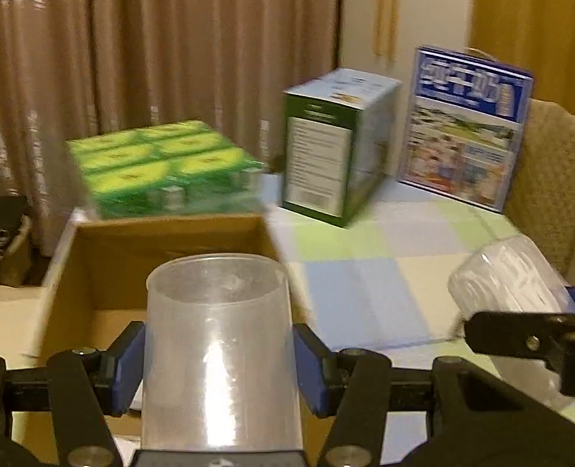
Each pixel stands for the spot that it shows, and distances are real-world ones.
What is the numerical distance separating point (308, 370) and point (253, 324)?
0.024 metres

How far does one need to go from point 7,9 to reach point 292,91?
4.196 feet

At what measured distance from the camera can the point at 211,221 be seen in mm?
468

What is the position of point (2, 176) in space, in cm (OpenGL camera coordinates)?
(-116.2, 23.7, -152.6)

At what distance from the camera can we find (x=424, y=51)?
74.3 centimetres

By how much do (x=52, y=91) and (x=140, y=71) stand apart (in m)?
0.354

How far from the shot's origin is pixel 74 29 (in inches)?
51.30

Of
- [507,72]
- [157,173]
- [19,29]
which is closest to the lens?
[157,173]

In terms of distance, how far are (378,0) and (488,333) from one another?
1.204 metres

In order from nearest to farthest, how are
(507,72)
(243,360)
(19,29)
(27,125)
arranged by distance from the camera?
(243,360), (507,72), (19,29), (27,125)

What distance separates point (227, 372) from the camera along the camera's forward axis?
0.125 m

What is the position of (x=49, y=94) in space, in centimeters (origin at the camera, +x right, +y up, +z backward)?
(-87.2, 52.3, -141.2)

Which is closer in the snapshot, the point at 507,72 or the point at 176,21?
the point at 507,72

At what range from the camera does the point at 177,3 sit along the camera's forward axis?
1.395 m

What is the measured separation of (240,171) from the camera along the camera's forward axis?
0.661 meters

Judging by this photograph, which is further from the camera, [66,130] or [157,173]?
[66,130]

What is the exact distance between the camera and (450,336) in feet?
1.736

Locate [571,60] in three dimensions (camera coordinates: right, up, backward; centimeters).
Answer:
(72.0, 41.0, -86.0)

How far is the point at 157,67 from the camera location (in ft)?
4.734

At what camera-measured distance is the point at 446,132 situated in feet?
2.611

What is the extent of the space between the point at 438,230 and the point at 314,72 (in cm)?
106.1

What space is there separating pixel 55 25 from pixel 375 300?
1434mm

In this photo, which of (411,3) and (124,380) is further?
(411,3)
